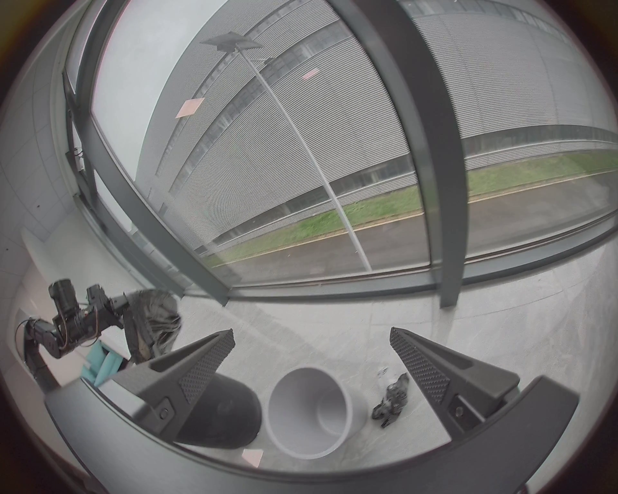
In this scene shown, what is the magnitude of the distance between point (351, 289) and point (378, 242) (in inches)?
9.58

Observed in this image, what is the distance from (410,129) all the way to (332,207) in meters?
0.325

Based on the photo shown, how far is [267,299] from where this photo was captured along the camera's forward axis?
3.273ft

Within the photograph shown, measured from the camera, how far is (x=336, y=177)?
0.460m

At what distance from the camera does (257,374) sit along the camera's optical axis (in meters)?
0.648

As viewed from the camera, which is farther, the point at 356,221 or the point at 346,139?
the point at 356,221

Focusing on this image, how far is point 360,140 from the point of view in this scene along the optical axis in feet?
1.212

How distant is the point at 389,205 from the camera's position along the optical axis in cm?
47.6

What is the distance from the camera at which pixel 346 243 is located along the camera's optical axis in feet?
2.062

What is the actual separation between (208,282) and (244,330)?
18.52 inches

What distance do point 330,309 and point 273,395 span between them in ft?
1.467

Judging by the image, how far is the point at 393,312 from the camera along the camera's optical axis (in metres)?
0.568

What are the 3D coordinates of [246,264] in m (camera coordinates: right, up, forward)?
(-0.361, -0.093, 0.906)

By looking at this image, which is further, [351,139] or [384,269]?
[384,269]

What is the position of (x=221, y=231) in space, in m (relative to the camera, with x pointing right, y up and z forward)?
(-0.437, 0.082, 0.760)

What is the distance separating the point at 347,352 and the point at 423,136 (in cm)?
67.5

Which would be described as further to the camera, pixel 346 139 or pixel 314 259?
pixel 314 259

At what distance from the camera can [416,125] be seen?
22.1 centimetres

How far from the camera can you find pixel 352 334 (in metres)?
0.595

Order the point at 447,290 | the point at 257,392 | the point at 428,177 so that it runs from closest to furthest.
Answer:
the point at 428,177, the point at 447,290, the point at 257,392

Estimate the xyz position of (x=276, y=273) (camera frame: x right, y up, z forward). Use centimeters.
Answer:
(-18.2, -13.7, 89.2)

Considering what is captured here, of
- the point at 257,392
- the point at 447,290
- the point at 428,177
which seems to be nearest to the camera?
the point at 428,177

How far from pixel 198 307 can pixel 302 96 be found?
71.76 inches
